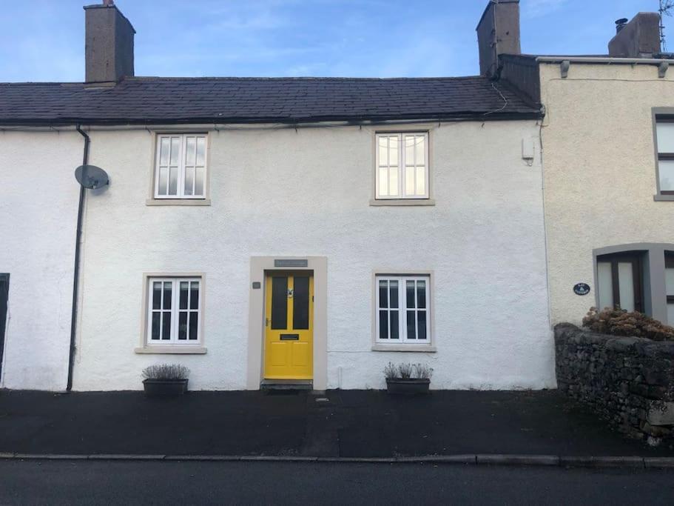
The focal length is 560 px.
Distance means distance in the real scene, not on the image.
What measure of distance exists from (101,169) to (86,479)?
6.54 meters

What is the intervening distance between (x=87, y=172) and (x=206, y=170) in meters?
2.23

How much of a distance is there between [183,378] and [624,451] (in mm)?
7295

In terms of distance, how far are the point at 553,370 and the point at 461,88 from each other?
661 centimetres

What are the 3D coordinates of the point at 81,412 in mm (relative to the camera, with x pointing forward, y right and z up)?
(9172, -4156, -2590)

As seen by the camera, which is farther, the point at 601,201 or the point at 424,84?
the point at 424,84

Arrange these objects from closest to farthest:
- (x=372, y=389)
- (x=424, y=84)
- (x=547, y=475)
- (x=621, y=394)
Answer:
(x=547, y=475)
(x=621, y=394)
(x=372, y=389)
(x=424, y=84)

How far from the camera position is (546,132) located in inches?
429

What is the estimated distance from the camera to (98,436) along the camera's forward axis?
7887 millimetres

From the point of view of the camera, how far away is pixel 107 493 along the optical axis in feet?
19.1

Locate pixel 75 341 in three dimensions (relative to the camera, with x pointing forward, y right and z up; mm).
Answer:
(10672, -4961, -1668)

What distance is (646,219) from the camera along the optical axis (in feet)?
34.9

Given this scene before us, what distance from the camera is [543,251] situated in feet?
34.8

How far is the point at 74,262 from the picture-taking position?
10859mm

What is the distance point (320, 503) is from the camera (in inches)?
218

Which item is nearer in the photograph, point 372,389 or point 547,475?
point 547,475

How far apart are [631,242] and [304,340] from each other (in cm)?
647

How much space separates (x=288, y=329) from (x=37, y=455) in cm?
490

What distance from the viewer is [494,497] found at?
5723mm

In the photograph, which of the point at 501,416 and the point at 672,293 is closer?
the point at 501,416

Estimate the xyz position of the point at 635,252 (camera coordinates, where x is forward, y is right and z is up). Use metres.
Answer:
(10.81, 5.72, 0.01)

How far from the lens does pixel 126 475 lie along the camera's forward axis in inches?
254

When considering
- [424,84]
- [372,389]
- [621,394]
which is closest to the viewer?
[621,394]
